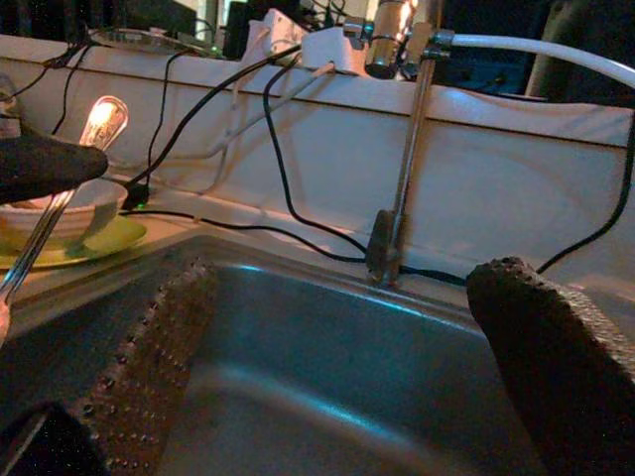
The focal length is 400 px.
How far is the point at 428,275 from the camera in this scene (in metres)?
0.505

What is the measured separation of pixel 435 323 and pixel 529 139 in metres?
0.226

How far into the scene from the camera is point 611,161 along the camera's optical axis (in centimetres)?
40.6

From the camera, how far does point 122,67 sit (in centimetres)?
60.0

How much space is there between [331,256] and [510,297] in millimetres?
449

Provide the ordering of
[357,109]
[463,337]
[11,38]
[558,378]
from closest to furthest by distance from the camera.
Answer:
[558,378]
[463,337]
[357,109]
[11,38]

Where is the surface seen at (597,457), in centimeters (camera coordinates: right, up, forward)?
(4.4, -3.6, 6.3)

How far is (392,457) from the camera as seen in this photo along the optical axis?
442mm

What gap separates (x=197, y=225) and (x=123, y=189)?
0.132m

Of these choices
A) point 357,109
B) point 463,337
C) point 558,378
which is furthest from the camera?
point 357,109

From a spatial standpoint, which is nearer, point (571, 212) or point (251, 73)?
point (571, 212)

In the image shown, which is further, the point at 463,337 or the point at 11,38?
the point at 11,38

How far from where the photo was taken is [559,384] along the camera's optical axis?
2.76 inches

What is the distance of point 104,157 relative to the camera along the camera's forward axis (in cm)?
22.3

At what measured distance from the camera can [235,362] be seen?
503 mm

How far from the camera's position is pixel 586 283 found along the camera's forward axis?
44.5 centimetres

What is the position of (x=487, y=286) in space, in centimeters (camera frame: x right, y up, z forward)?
(3.9, -1.3, 9.2)

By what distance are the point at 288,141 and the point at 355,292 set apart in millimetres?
219

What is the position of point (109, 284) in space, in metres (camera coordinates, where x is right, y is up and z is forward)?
(-0.210, -0.053, 0.398)

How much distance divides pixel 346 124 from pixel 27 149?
36.3 centimetres

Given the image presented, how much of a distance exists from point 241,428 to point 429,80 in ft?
1.437

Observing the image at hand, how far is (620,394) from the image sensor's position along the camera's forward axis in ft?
0.195
